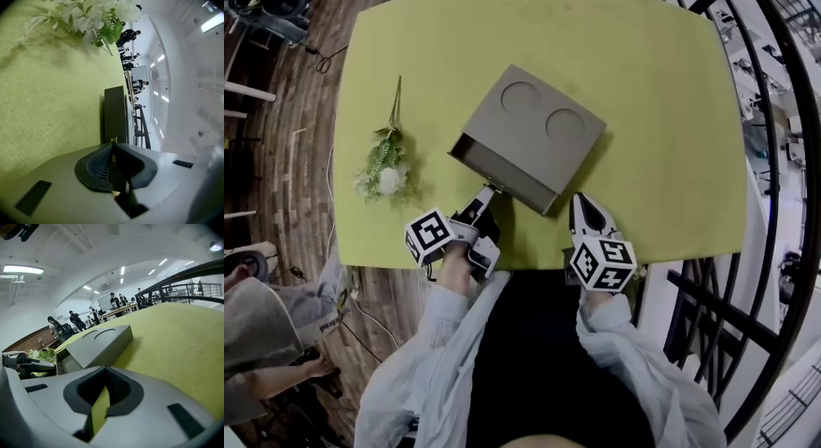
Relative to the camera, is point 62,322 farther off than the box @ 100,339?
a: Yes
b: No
a
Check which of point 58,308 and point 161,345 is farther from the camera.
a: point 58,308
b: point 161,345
a
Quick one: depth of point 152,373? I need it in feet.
0.3 ft.
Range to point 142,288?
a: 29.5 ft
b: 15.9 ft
b
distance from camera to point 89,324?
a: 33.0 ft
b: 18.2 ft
b
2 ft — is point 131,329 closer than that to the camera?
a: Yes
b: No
a
